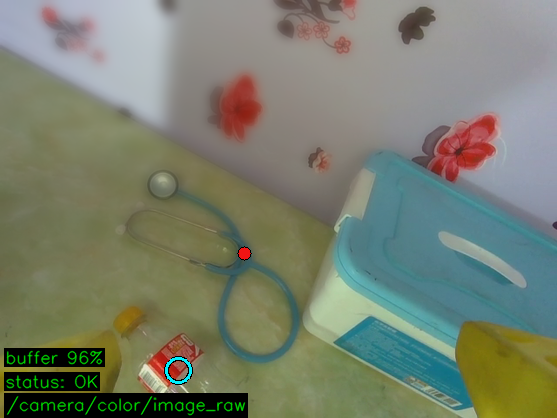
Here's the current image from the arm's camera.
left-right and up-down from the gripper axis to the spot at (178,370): Left: 0.100 metres / down: 0.203 metres.
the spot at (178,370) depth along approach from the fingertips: 0.159 metres.
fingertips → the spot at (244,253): 0.416 metres.
